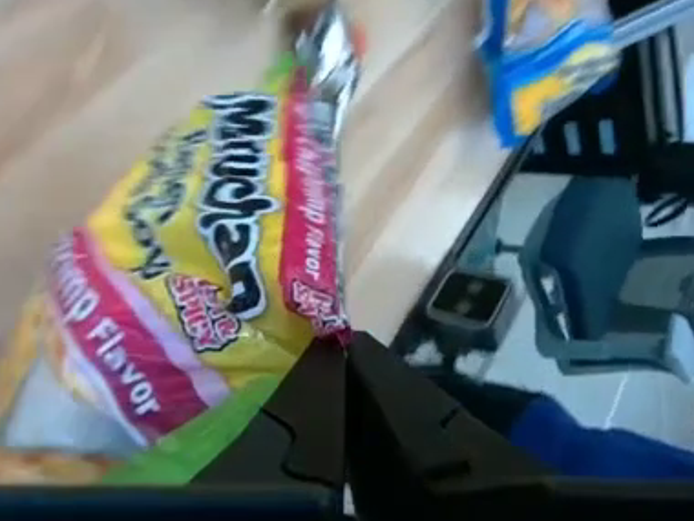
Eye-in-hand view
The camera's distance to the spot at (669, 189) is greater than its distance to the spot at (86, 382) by 26 inches.
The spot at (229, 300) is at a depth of 4 inches.
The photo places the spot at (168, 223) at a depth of 5 inches.
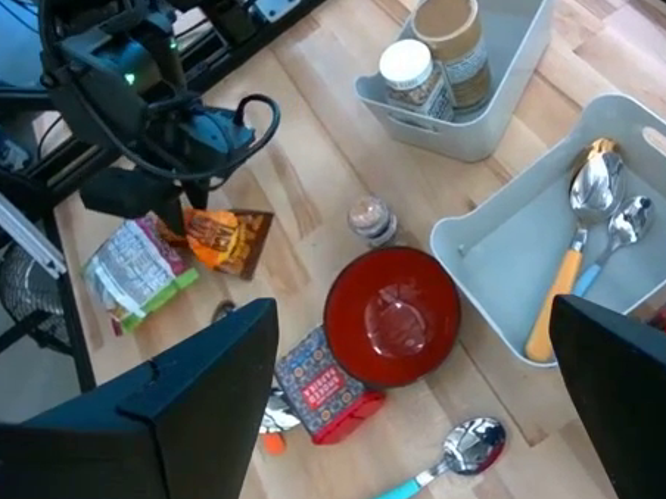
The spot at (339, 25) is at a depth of 24 inches.
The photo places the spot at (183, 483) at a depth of 3 inches.
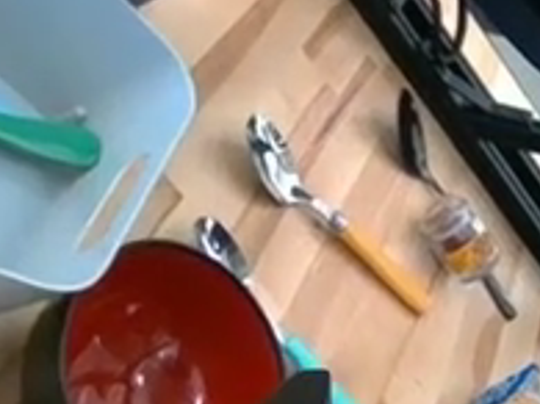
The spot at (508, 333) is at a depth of 27 inches.
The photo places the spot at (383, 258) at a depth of 23 inches.
